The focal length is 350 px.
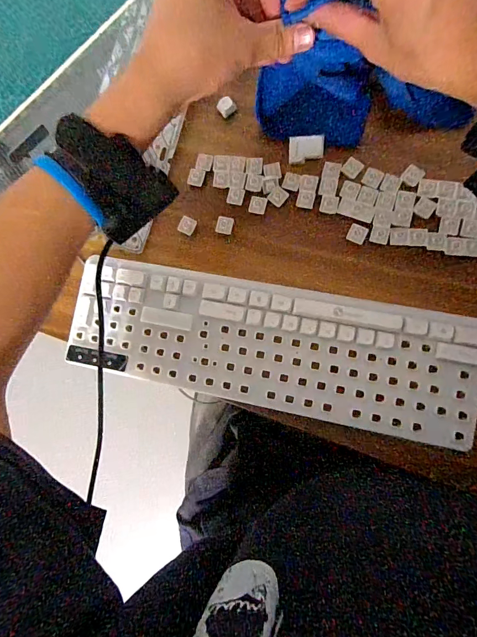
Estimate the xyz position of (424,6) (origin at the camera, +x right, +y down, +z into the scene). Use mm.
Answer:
(106, -178, 216)

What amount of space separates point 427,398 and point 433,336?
59 millimetres

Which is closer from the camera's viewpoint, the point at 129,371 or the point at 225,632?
the point at 225,632

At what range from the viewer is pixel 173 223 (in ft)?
1.295

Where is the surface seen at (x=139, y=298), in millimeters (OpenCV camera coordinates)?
(-109, -21, 380)

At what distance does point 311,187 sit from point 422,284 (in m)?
0.148

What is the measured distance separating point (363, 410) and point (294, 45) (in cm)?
31.3

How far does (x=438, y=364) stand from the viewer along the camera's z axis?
1.111 ft

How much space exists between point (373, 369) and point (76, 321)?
32.0 centimetres

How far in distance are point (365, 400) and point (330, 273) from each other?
13.6cm

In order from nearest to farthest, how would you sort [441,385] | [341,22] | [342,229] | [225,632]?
[225,632], [341,22], [441,385], [342,229]

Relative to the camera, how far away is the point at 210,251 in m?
0.395

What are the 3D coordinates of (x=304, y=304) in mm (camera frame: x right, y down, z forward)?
(66, -13, 359)

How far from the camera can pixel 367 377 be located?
13.59 inches

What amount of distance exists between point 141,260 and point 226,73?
202 millimetres

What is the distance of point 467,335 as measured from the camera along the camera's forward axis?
0.337 metres

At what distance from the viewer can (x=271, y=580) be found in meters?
0.247

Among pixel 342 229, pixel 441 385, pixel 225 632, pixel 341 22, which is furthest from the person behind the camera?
pixel 342 229

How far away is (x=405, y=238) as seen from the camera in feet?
1.180

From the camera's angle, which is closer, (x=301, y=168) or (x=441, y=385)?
(x=441, y=385)

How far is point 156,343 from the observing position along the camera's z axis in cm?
37.4

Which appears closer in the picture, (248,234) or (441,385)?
(441,385)

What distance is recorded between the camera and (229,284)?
0.371 metres
